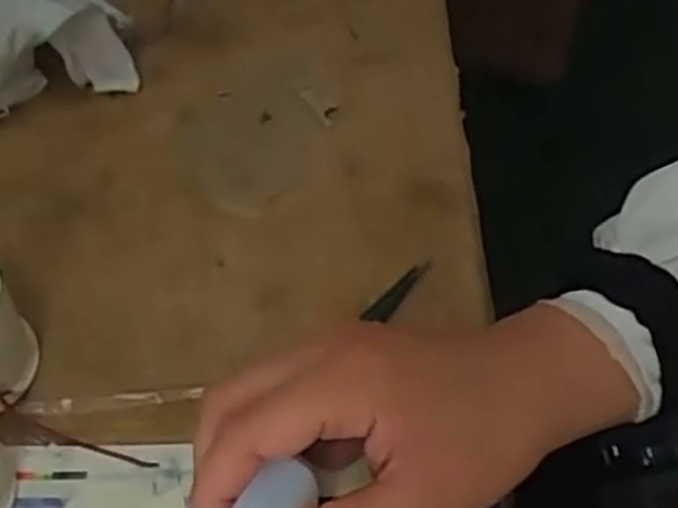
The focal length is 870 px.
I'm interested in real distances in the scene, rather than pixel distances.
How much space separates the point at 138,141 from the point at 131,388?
0.469 ft

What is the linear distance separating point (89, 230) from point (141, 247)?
0.091 ft

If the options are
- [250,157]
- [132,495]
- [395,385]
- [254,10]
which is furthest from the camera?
[254,10]

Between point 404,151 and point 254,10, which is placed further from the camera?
point 254,10

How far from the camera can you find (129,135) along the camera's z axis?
430mm

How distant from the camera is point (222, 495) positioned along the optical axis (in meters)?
0.257

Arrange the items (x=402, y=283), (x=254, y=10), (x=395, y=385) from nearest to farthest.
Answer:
(x=395, y=385)
(x=402, y=283)
(x=254, y=10)

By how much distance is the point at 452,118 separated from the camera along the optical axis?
1.449 ft

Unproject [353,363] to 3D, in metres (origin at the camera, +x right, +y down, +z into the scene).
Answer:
(0.004, 0.033, 0.261)

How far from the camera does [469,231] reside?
39.5 cm

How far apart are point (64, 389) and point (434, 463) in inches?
6.14

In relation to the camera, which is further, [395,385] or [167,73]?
[167,73]

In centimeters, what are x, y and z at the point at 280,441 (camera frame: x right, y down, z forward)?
(-1.7, 5.7, 25.8)

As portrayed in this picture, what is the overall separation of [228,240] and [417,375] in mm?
148

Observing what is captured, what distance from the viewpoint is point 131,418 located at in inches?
13.10

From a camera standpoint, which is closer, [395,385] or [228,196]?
[395,385]

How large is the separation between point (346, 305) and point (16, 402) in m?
0.141

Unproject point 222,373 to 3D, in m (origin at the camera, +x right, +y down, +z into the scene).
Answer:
(-0.047, 0.048, 0.346)

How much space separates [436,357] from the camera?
0.270 metres

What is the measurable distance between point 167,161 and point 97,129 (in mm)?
45

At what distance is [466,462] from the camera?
27.2 centimetres

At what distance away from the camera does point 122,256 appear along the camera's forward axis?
1.237ft

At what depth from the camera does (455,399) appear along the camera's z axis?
0.270 meters
